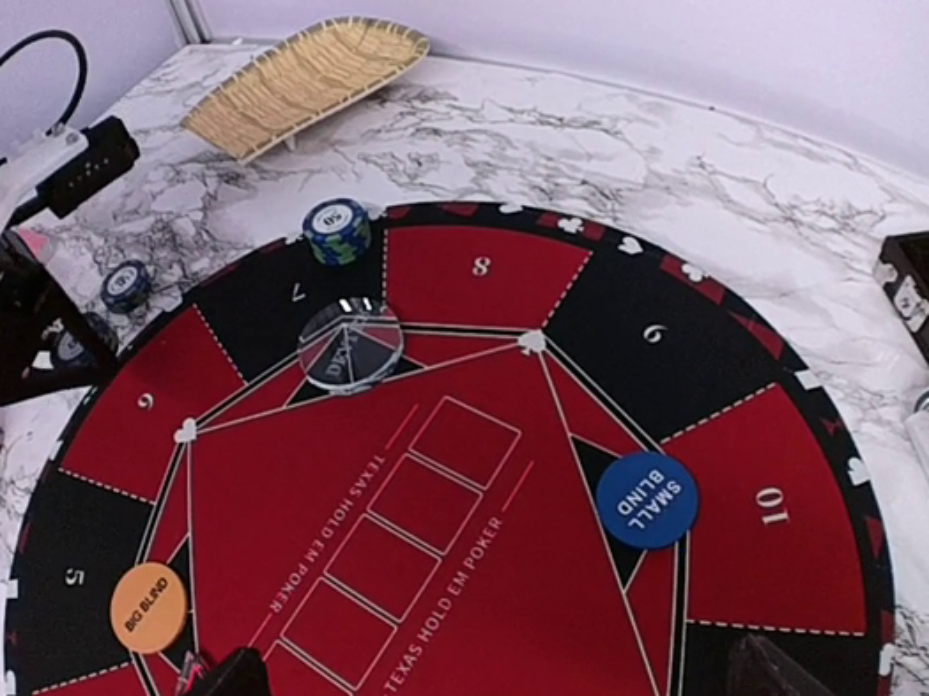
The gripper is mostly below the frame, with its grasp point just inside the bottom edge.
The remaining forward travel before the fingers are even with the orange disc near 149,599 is 12.5 centimeters.
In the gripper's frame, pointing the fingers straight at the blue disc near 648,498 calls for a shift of 7.1 centimeters to the right and 8.4 centimeters down.
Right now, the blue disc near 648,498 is 19.4 centimeters from the gripper tips.
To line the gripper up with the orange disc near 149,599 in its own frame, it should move 17.6 centimeters to the left and 13.0 centimeters down.
